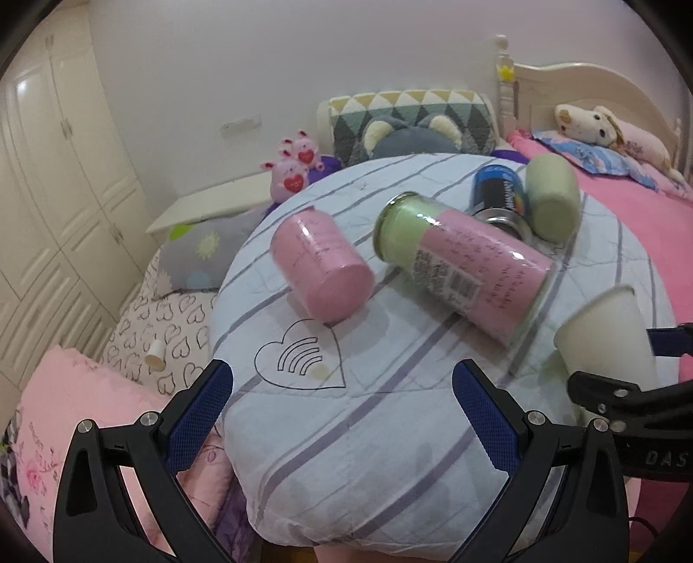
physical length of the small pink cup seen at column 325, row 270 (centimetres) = 9
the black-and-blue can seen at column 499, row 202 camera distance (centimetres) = 18
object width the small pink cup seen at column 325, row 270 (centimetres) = 5
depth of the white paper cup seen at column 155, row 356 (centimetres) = 72
